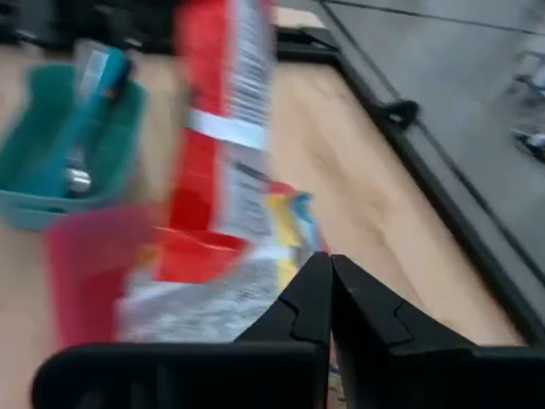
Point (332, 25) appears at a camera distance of 293.7 cm.
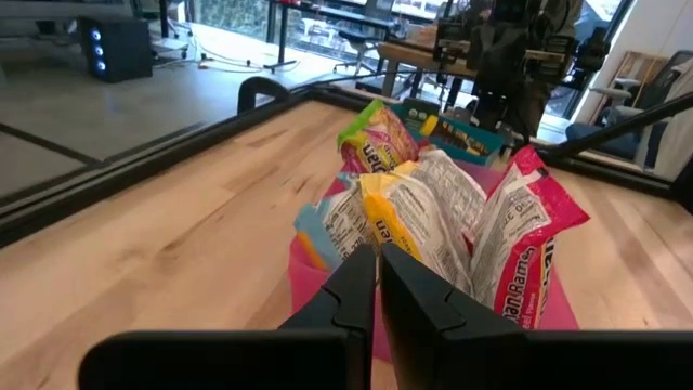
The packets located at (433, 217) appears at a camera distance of 25.7 cm.
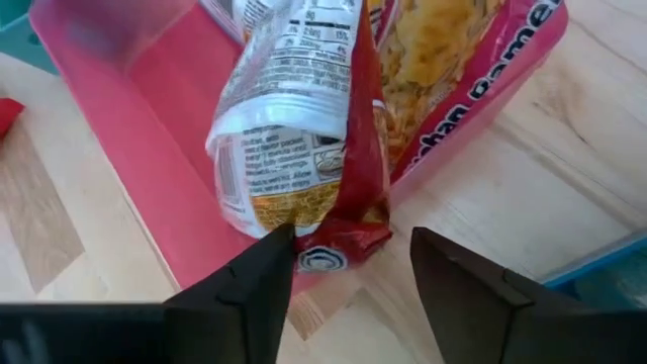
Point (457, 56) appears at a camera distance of 11.6 cm.
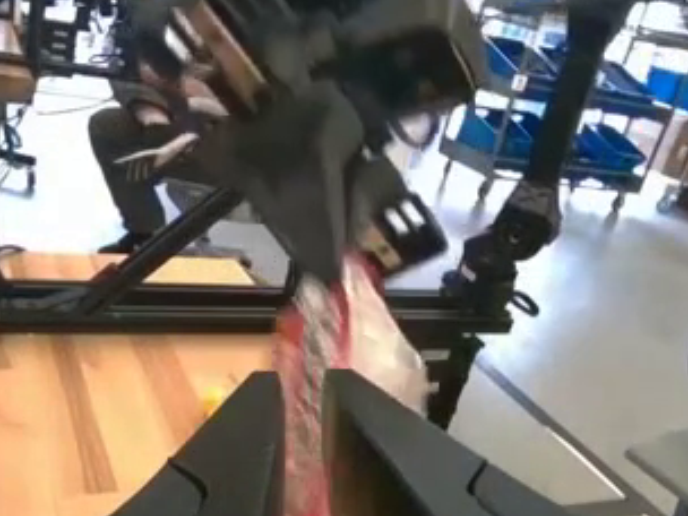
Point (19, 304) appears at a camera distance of 63.5 cm.
